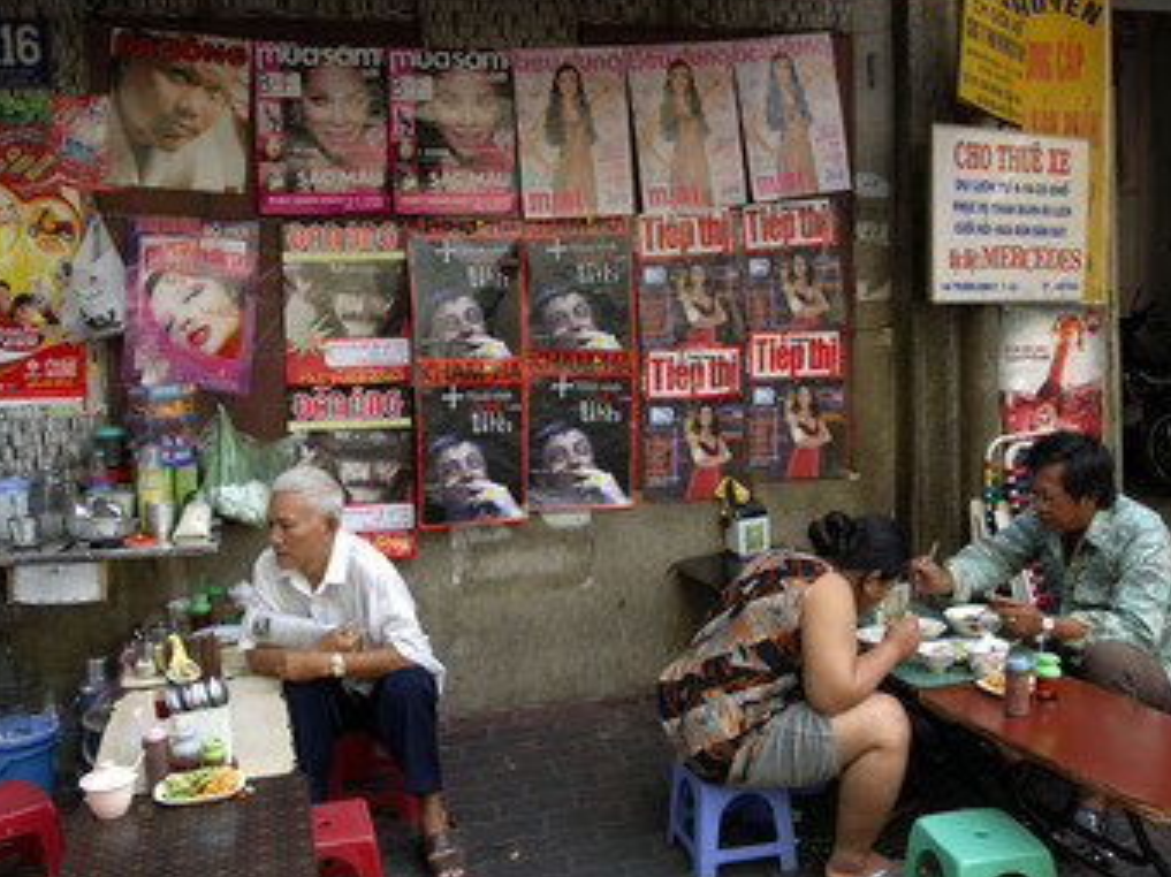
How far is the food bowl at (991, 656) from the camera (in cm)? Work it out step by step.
Opposite edges: (966, 647), (1010, 647)
Actual size: about 10.8 cm
Apparent size = 1010 - 966 = 44 px
Focal length: about 1130 px
Distance = focal length * actual size / apparent size = 1130 * 10.8 / 44 = 277.4 cm
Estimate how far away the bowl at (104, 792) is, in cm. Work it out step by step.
Opposite edges: (78, 786), (135, 786)
Actual size: about 10.3 cm
Apparent size = 135 - 78 = 57 px
Distance = focal length * actual size / apparent size = 1130 * 10.3 / 57 = 204.2 cm
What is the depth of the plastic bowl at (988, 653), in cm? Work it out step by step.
Opposite edges: (966, 647), (1010, 647)
Actual size: about 10.8 cm
Apparent size = 1010 - 966 = 44 px
Distance = focal length * actual size / apparent size = 1130 * 10.8 / 44 = 277.4 cm
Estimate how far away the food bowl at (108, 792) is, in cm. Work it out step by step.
Opposite edges: (78, 786), (135, 786)
Actual size: about 10.3 cm
Apparent size = 135 - 78 = 57 px
Distance = focal length * actual size / apparent size = 1130 * 10.3 / 57 = 204.2 cm
